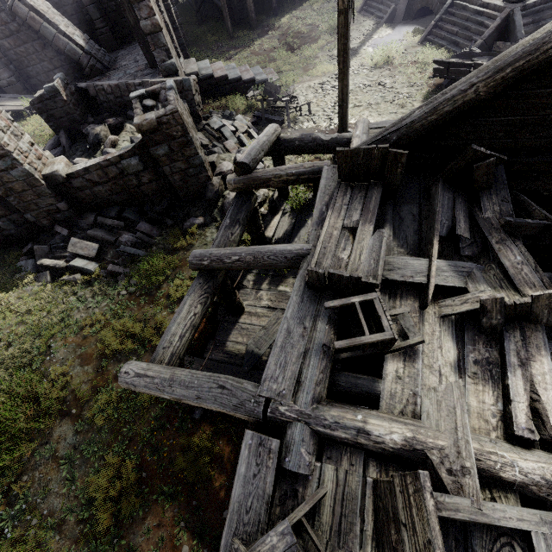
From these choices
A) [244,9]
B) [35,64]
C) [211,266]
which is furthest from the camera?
[244,9]

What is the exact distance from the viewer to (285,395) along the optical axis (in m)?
3.05

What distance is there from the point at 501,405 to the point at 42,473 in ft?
27.7

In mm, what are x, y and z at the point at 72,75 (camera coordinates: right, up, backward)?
(-13003, 12783, -17594)

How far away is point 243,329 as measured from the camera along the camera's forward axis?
23.3ft

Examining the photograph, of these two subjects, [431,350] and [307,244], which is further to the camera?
[307,244]

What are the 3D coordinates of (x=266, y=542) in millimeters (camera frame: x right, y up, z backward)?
(-70, -2059, -2129)

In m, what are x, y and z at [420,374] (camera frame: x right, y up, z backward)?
(1.62, -1.10, -3.09)

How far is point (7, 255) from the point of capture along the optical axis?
9.49 metres

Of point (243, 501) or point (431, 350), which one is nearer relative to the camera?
point (243, 501)

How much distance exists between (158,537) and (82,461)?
2.32 m

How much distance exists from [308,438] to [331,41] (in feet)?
74.7

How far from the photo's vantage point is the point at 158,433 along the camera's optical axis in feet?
20.2

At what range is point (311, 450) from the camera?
2.77 m

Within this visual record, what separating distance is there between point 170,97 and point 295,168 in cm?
504

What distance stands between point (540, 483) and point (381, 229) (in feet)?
9.88

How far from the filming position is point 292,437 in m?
2.81

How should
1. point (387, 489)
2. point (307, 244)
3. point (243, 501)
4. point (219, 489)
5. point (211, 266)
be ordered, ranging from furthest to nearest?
point (219, 489) > point (211, 266) > point (307, 244) > point (243, 501) > point (387, 489)

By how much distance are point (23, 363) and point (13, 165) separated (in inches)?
217

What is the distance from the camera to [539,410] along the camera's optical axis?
2625 millimetres

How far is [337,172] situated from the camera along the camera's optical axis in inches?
203

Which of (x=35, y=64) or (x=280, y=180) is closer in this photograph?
(x=280, y=180)

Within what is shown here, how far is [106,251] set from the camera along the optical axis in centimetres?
908
